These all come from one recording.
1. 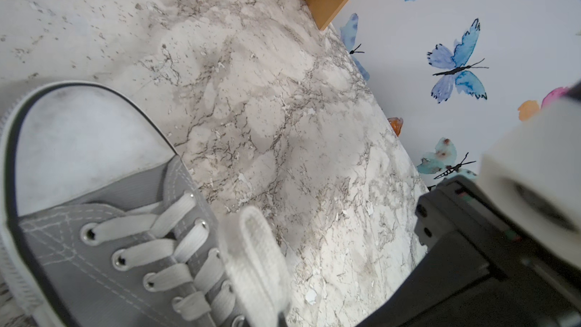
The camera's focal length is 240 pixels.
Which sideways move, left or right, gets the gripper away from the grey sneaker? Right
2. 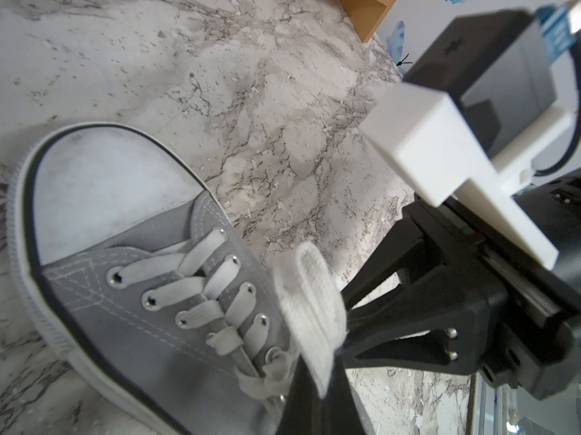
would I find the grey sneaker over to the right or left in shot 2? Left
